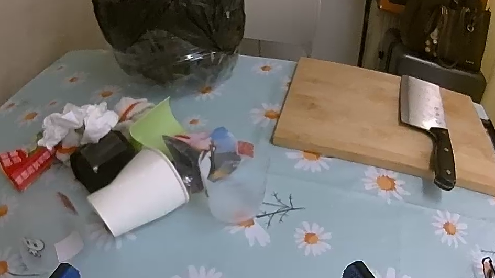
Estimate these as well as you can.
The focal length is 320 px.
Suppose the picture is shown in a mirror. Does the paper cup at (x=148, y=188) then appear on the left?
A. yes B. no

B. no

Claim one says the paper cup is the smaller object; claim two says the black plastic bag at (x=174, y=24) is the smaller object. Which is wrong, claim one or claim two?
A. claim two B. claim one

A. claim two

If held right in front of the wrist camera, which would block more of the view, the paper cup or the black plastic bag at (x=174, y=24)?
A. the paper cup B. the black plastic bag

B. the black plastic bag

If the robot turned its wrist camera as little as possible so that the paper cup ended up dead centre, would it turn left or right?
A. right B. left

B. left

